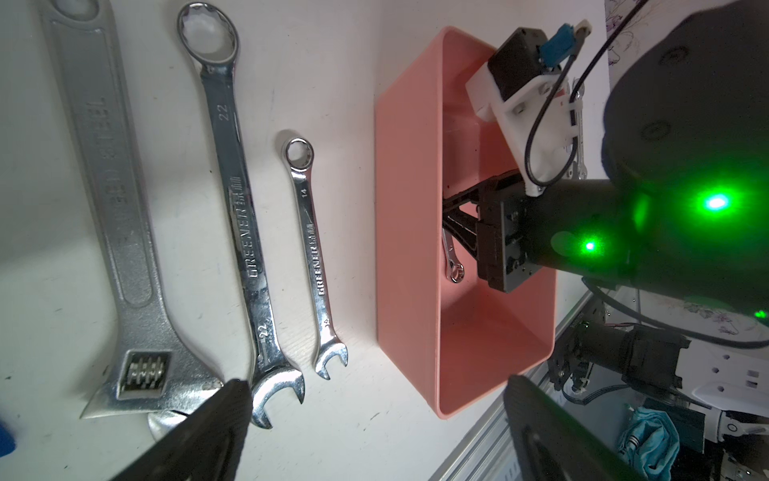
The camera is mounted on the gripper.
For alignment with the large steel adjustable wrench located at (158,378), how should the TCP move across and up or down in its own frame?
left 12.7 cm / down 4.9 cm
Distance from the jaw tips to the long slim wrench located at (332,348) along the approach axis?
9.5 cm
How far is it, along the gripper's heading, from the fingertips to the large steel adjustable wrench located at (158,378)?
4.1 cm
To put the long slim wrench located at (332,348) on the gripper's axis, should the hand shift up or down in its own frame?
down
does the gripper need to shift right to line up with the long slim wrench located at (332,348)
no
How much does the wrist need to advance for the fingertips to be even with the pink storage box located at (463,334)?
14.1 cm
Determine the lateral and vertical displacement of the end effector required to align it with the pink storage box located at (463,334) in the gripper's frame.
right 8.5 cm / down 12.0 cm
